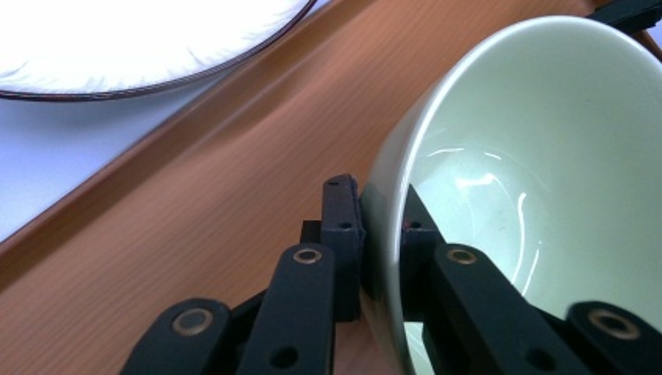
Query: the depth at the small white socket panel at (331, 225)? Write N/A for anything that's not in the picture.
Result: N/A
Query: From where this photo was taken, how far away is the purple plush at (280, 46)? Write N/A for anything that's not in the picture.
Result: N/A
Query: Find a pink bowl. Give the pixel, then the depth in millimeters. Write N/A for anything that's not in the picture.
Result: N/A
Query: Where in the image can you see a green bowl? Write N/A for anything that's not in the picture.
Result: (533, 174)
